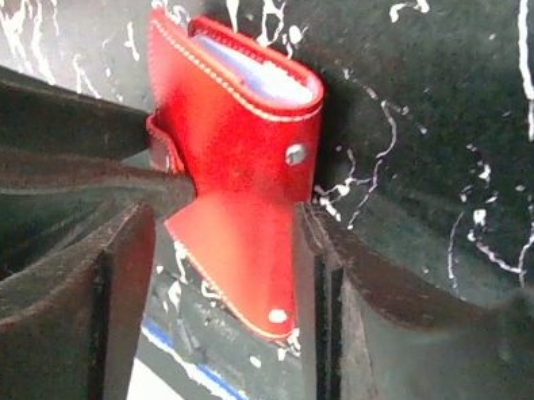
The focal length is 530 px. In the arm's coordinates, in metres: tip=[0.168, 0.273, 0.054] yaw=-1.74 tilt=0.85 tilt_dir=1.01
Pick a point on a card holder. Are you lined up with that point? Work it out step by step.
Card holder: at (237, 119)
Going straight down, the gripper lands at: (257, 190)
Error right in the picture ≈ -0.008 m
Error up in the picture ≈ 0.022 m
Picture right, in the arm's axes = (cos(yaw), sin(yaw)) = (cos(-1.74), sin(-1.74)) = (-0.168, -0.986)
Picture up, in the arm's axes = (-sin(yaw), cos(yaw)) = (0.986, -0.168)
Move = error right × picture right + error up × picture up = -0.008 × (-0.168, -0.986) + 0.022 × (0.986, -0.168) = (0.023, 0.004) m
Target = tip + move = (0.168, 0.273) + (0.023, 0.004) = (0.191, 0.277) m
Distance to move = √(0.023² + 0.004²) = 0.023 m
Lined up (within 0.02 m)? 0.023 ≥ 0.02, so no
